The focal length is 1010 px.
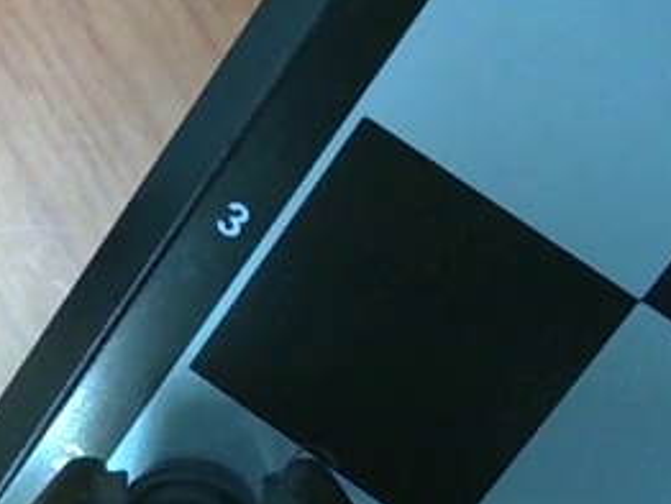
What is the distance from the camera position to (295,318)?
0.337 ft

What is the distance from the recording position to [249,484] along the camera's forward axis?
0.11 meters

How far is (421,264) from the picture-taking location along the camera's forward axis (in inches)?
3.98

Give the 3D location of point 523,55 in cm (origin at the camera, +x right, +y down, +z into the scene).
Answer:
(1.8, -1.9, 9.7)

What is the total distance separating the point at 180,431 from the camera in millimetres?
105

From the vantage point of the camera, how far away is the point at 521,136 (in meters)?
0.10

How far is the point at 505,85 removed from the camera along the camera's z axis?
9.8 cm

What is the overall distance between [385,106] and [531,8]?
0.02 m

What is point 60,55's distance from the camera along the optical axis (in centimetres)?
11.4

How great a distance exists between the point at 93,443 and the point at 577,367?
5.0cm

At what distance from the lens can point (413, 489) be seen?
0.11 m

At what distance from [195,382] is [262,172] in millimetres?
23

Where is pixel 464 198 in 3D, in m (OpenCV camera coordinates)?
(0.012, -0.005, 0.100)

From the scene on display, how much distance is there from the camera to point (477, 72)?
9.7 centimetres

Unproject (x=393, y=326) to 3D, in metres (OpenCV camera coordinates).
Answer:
(0.005, 0.007, 0.102)
